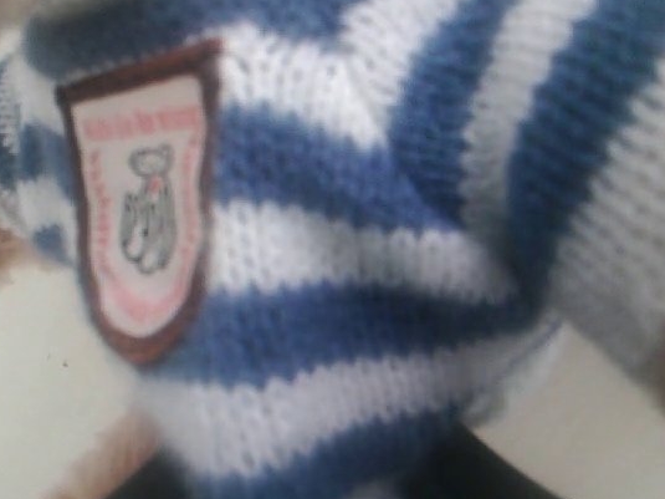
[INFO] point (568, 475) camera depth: 22.1 centimeters
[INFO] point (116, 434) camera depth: 29.5 centimeters
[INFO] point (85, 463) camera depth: 30.7 centimeters
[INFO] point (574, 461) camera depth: 21.9 centimeters
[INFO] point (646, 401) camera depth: 20.6 centimeters
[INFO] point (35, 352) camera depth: 30.0 centimeters
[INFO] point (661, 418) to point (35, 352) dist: 27.0 centimeters
